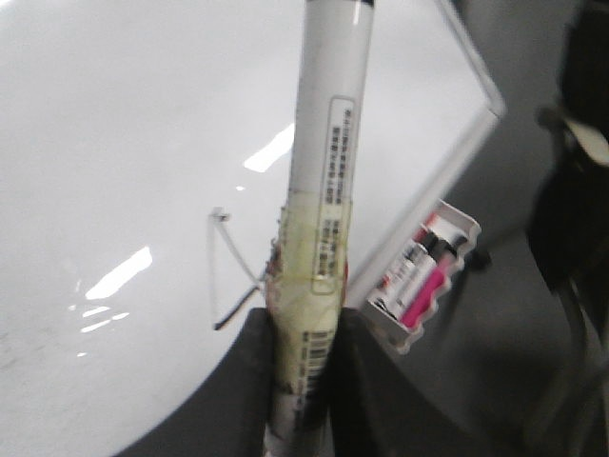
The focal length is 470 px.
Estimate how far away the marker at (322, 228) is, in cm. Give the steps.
Physical size ≈ 1.5 cm
Edge pixels: (280, 224), (347, 231)
Size in pixels = √((347 - 280)² + (231 - 224)²) = 67 px
Depth = focal length · physical size / size in pixels = 470 · 1.5 / 67 = 10.5 cm
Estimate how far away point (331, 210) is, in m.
0.099
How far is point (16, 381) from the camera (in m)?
0.199
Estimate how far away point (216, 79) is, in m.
0.283
